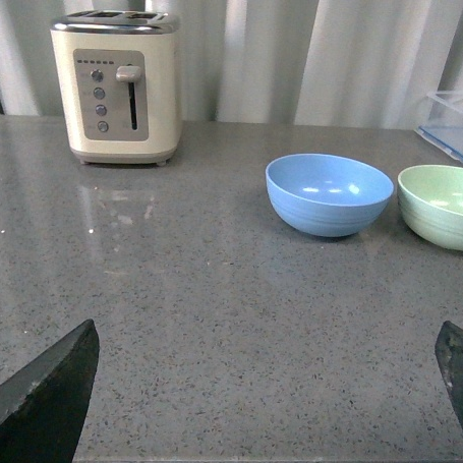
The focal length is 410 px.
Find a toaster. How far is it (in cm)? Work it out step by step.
Location: (118, 66)
Edges: (60, 89), (179, 85)
Size in the image = √((179 - 60)² + (89 - 85)²) = 119 px
True size ≈ 14.8 cm
Depth = focal length · true size / size in the image = 410 · 14.8 / 119 = 51.0 cm
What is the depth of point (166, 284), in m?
0.355
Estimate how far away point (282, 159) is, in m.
0.464
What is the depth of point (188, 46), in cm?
71.0
